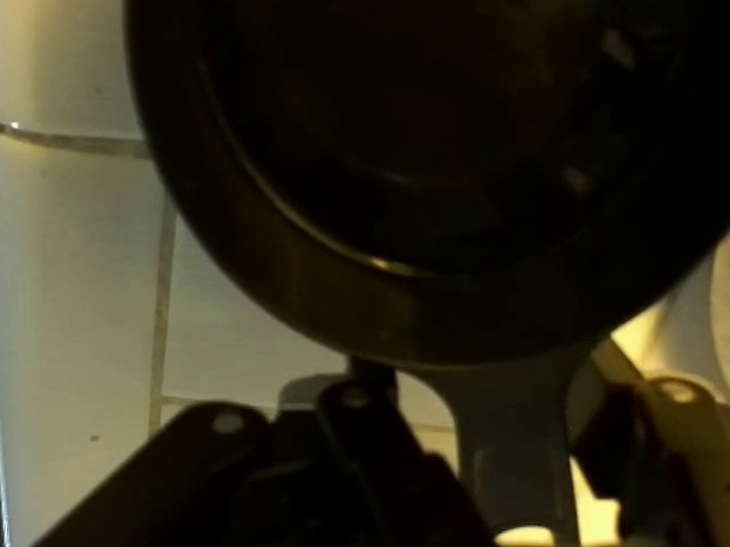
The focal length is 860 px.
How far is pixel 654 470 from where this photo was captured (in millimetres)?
124

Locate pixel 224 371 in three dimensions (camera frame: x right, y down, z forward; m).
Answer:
(-0.033, 0.023, 0.198)

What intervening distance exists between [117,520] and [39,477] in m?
0.132

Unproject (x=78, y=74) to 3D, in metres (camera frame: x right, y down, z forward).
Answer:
(-0.052, -0.036, 0.151)

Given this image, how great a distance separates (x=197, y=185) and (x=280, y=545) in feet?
0.179

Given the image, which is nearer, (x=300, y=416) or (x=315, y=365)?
(x=300, y=416)

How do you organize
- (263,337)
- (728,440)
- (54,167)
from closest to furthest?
(728,440)
(54,167)
(263,337)

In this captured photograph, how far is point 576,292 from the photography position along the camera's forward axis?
0.464 ft

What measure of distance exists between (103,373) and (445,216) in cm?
9.3

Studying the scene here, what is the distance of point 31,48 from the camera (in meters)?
0.148

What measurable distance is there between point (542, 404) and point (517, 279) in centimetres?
2.1

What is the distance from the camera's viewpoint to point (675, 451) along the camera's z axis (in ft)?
0.361

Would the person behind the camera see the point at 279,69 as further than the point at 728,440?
Yes

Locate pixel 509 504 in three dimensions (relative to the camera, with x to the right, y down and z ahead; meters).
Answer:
(0.024, 0.039, 0.146)

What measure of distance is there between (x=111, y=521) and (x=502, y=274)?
0.077 meters

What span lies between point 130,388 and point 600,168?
11.7 centimetres

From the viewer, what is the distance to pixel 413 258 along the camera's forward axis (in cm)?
14.7

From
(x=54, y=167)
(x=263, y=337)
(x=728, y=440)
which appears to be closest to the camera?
(x=728, y=440)

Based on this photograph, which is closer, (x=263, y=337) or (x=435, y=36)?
(x=435, y=36)

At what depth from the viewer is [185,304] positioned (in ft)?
0.608

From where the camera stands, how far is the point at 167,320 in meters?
0.188

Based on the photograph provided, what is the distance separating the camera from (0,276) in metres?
0.179

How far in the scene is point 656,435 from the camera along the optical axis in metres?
0.121
